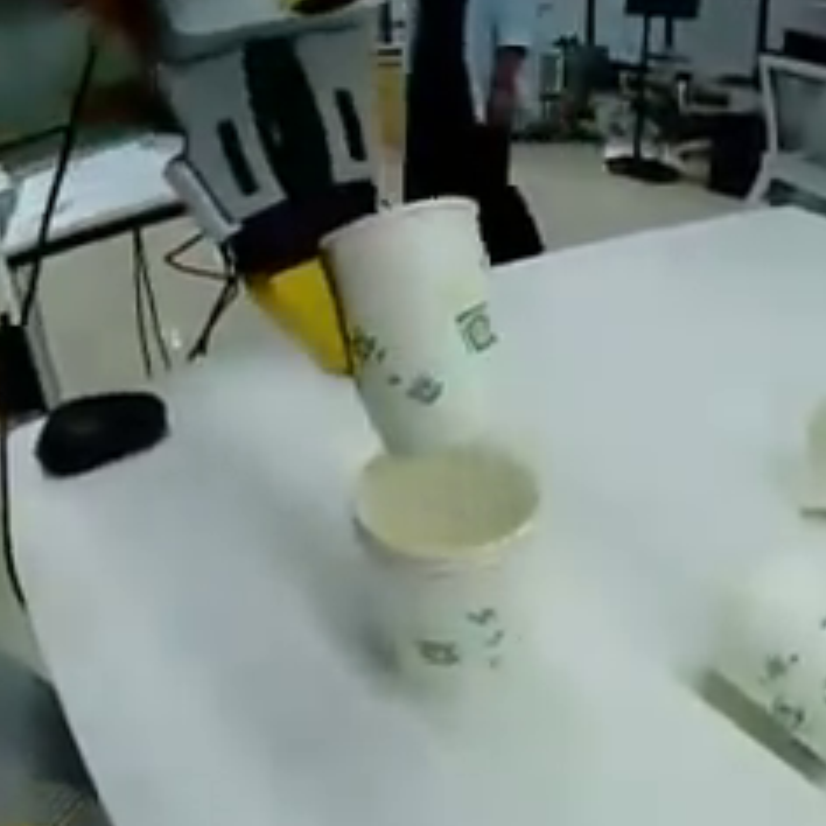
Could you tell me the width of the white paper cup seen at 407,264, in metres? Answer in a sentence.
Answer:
The real-world width of the white paper cup seen at 407,264 is close to 0.048 metres.
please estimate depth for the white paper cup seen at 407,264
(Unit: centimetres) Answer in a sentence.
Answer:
The white paper cup seen at 407,264 is at a depth of 23.7 centimetres.
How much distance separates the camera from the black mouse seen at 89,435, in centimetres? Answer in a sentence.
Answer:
Relative to the camera, the black mouse seen at 89,435 sits at a depth of 46.5 centimetres.
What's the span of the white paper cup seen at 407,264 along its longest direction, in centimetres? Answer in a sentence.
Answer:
From one end to the other, the white paper cup seen at 407,264 is roughly 8.4 centimetres.
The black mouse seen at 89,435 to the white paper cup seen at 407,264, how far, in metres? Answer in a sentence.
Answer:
A string stretched from the black mouse seen at 89,435 to the white paper cup seen at 407,264 would measure 0.324 metres.
